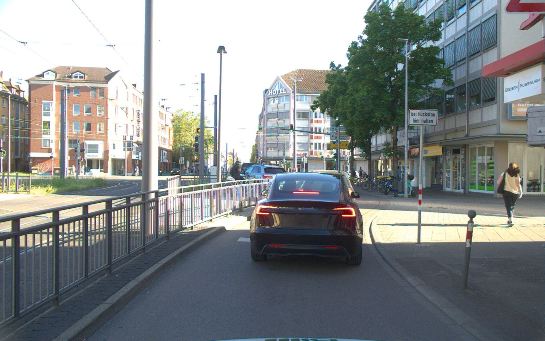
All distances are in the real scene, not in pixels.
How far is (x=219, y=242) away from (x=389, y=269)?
145 inches

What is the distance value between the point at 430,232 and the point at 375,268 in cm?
449

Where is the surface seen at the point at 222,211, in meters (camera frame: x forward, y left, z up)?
(12.36, 1.48, -1.11)

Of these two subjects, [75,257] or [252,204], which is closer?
[75,257]

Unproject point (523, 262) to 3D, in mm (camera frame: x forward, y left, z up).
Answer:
(7467, -4012, -1471)

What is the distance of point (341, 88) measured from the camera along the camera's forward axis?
35458mm

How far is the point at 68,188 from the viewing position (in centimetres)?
2641

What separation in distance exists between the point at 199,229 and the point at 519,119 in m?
22.0

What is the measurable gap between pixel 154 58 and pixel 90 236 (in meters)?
5.32

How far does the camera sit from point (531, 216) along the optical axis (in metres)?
16.1

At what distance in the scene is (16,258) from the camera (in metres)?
3.86

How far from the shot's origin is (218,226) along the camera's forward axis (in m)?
10.8

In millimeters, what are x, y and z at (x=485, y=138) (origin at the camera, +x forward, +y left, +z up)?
(24616, -11198, 1506)

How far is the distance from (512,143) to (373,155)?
2077cm

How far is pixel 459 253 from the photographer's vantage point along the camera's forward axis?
8.30 m

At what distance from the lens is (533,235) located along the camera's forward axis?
10.7 m

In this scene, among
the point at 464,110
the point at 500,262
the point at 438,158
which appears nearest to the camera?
the point at 500,262

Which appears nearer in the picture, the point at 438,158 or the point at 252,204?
the point at 252,204

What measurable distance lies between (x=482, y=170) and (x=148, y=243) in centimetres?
2648

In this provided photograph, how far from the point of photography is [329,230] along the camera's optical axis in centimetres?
692

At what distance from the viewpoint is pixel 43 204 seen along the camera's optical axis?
56.5 ft

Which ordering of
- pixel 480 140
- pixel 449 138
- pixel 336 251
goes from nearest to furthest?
pixel 336 251, pixel 480 140, pixel 449 138

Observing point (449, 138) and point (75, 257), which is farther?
point (449, 138)
